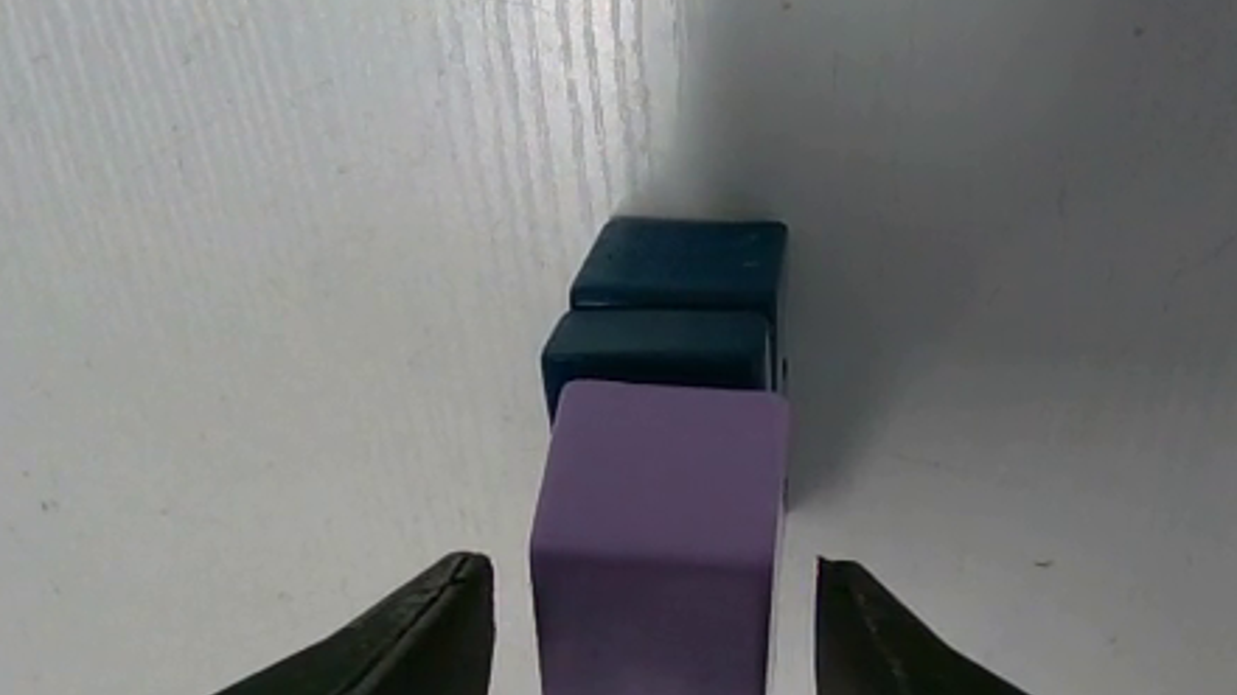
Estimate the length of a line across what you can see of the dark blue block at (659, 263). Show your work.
Physical span ≈ 2.9 cm
Endpoints: (591, 257), (784, 276)
Span in the image = √((784 − 591)² + (276 − 257)²) = 194 px
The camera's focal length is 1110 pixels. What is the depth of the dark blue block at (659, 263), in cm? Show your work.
Depth = focal length × physical span / span in the image = 1110 × 2.9 / 194 = 16.6 cm
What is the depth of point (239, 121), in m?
0.181
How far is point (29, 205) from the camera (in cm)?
19.5
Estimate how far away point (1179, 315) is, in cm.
17.7
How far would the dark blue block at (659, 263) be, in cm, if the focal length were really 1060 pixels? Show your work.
Depth = focal length × physical span / span in the image = 1060 × 2.9 / 194 = 15.8 cm
